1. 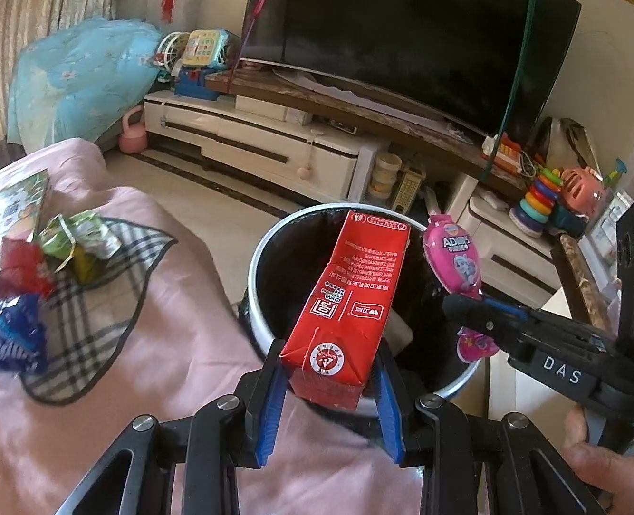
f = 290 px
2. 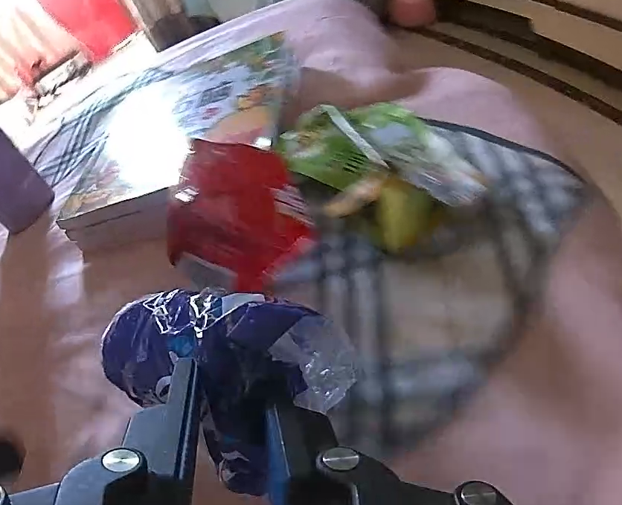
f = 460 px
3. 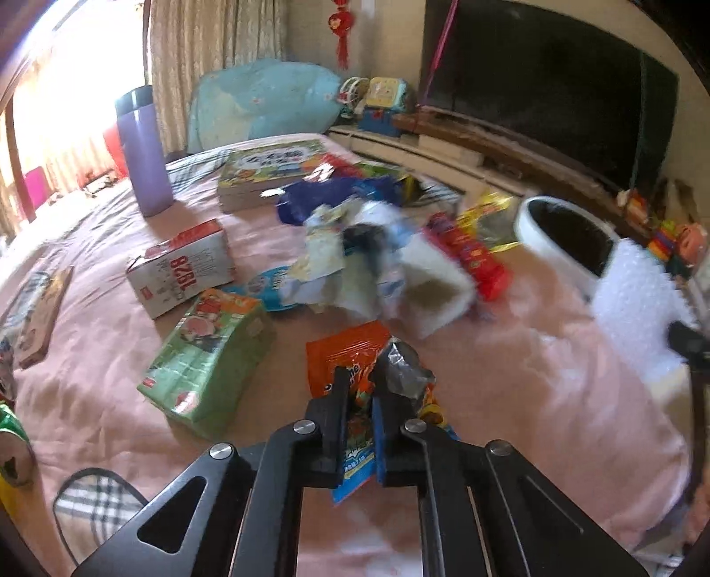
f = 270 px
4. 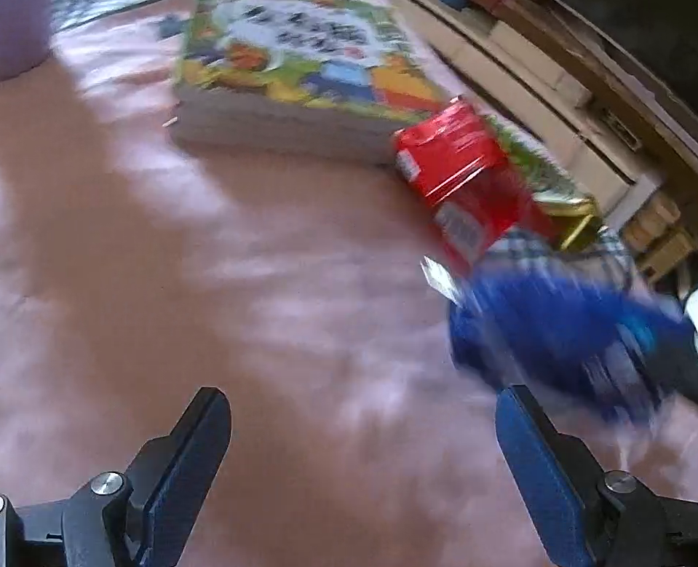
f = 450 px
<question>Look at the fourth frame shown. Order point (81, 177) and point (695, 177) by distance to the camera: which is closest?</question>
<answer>Point (81, 177)</answer>
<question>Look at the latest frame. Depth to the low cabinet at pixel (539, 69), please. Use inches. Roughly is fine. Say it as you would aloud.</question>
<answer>Thirty-eight inches</answer>
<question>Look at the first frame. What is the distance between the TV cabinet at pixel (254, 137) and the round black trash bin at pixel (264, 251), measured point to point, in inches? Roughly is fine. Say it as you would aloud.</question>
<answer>Thirty-seven inches</answer>
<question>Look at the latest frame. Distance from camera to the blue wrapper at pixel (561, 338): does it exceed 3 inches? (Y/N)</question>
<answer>Y</answer>
